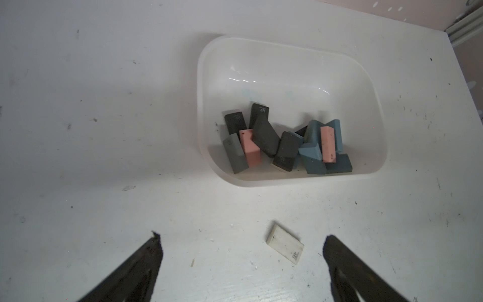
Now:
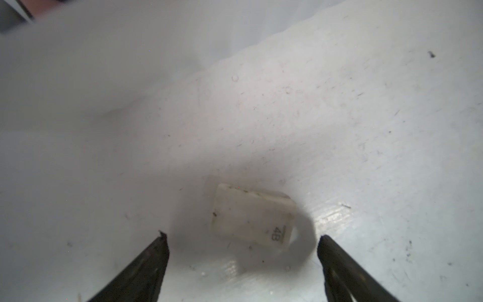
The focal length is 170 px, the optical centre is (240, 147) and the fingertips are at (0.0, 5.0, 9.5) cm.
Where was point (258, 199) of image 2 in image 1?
[291, 237]
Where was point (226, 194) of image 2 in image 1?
[280, 230]
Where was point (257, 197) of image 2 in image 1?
[290, 237]
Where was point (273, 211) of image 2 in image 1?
[295, 244]
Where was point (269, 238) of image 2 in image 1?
[291, 256]
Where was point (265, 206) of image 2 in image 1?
[292, 241]
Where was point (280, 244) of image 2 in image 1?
[295, 260]
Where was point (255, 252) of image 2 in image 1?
[281, 263]
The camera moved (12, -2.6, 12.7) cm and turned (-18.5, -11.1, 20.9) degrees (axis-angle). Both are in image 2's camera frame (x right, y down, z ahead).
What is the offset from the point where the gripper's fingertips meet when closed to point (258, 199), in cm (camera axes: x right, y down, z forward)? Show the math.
Same point in image 1: (291, 237)
Lens distortion: small
Corrected for the turn = (291, 237) rotated by (18.5, 11.1, -20.9) degrees = (342, 152)
Shift in x = 342 − 258 = 84 px
Pixels from centre = 342 − 240 = 102 px
Depth = (focal length × move right − pixels from centre × move ahead) ÷ shift = (170 × 12 − 102 × 12.7) ÷ 84 = (2040 − 1295.4) ÷ 84 = 744.6 ÷ 84 = 8.9 cm
Right of the camera ≈ 1.0 cm
Down from the camera ≈ 2.5 cm
Offset = (right, down, depth) − fingertips = (1.0, 2.5, 8.9) − (0.0, 5.0, 9.5) = (1.0, -2.5, -0.6) cm
Between the fingers? no
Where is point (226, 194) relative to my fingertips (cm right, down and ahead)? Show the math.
Same point in image 1: (280, 230)
Lens distortion: small
Corrected for the turn = (280, 230) rotated by (18.5, 11.1, -20.9) degrees = (329, 149)
Shift in x = 329 − 226 = 103 px
Pixels from centre = 329 − 240 = 89 px
Depth = (focal length × move right − pixels from centre × move ahead) ÷ shift = (170 × 12 − 89 × 12.7) ÷ 103 = (2040 − 1130.3) ÷ 103 = 909.7 ÷ 103 = 8.8 cm
Right of the camera = (x − centre x) × depth ÷ focal length = (226 − 240) × 8.8 ÷ 170 = -0.7 cm
Down from the camera = (y − centre y) × depth ÷ focal length = (194 − 147) × 8.8 ÷ 170 = 2.4 cm
Offset = (right, down, depth) − fingertips = (-0.7, 2.4, 8.8) − (0.0, 5.0, 9.5) = (-0.7, -2.6, -0.7) cm
Between the fingers? no
